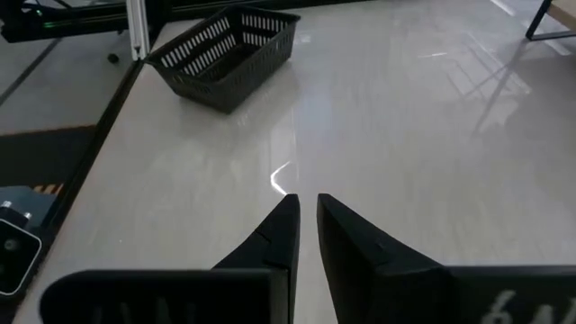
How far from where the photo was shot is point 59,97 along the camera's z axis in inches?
75.17

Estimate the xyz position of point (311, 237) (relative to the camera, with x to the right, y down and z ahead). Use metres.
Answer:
(0.020, 0.058, 0.225)

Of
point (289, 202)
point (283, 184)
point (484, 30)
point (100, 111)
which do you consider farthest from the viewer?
point (100, 111)

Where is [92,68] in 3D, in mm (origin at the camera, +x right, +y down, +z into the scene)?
(-1412, -680, 2107)

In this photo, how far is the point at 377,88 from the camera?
332mm

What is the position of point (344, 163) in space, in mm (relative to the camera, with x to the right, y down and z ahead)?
(53, 1, 268)

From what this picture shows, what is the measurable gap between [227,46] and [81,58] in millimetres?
2456

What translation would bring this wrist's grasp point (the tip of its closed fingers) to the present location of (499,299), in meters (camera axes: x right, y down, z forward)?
(0.016, -0.001, -0.073)

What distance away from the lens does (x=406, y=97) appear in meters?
0.32

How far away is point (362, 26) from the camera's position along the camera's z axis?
1.404 feet

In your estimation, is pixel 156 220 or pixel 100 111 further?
pixel 100 111

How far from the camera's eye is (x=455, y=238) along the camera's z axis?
0.21m

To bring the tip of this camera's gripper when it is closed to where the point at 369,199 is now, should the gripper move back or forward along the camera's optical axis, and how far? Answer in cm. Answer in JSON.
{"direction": "forward", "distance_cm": 13.2}

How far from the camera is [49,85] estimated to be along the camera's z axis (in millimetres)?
2022

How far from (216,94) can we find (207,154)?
0.06m

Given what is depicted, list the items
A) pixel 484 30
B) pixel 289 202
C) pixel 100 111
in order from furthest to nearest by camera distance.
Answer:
1. pixel 100 111
2. pixel 484 30
3. pixel 289 202

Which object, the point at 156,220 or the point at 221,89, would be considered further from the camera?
the point at 221,89

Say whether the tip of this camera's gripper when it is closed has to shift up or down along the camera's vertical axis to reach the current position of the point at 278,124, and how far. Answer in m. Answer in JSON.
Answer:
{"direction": "up", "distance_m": 0.058}

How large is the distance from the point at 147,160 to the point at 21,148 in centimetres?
187.3

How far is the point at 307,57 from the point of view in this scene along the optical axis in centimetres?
38.9

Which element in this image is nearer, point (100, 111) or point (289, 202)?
point (289, 202)

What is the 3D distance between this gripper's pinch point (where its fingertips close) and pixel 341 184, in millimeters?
150

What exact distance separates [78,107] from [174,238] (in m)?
2.04

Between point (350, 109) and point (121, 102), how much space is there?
284mm

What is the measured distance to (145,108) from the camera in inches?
13.84

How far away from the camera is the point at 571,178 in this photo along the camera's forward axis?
0.773 feet

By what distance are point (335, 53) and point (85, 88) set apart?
7.021 ft
